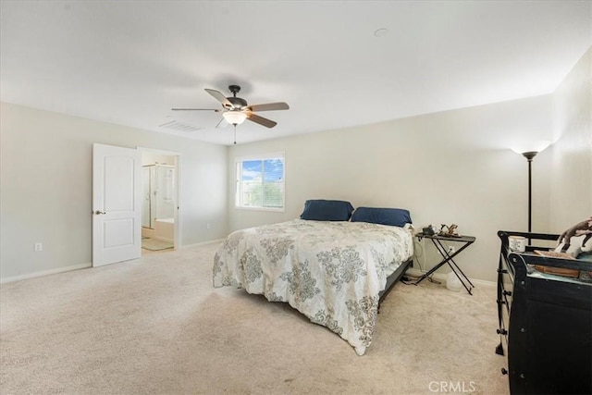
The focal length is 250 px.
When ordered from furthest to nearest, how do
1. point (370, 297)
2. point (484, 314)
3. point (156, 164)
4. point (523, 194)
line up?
point (156, 164) > point (523, 194) > point (484, 314) > point (370, 297)

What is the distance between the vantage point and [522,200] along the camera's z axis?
307 centimetres

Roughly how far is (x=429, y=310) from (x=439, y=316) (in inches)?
5.6

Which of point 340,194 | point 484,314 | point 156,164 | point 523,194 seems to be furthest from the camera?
point 156,164

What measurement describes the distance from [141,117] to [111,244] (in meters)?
2.22

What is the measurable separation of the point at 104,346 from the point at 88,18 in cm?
245

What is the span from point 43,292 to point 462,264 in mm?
5372

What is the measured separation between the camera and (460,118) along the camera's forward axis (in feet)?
11.3

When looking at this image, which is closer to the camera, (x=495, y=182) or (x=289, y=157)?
(x=495, y=182)

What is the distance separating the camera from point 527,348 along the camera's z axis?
92 centimetres

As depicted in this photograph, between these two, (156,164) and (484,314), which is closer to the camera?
(484,314)

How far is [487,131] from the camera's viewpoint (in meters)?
3.28

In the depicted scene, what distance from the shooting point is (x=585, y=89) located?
6.91 feet

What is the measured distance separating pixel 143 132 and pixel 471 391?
18.5 ft

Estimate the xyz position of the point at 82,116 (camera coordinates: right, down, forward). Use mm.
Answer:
(-3359, -1283, 3924)

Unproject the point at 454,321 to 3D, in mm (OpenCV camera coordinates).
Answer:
(1522, 1189, 2389)

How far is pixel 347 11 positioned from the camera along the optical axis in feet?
5.44

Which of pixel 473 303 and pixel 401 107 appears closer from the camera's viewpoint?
pixel 473 303

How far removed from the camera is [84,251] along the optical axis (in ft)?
13.3

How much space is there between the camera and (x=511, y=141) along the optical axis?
3143 millimetres

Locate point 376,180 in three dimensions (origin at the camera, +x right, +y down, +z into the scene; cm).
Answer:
(136, -28, 417)

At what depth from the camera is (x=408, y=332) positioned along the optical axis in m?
2.21

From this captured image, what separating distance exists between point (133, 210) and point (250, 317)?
342 cm
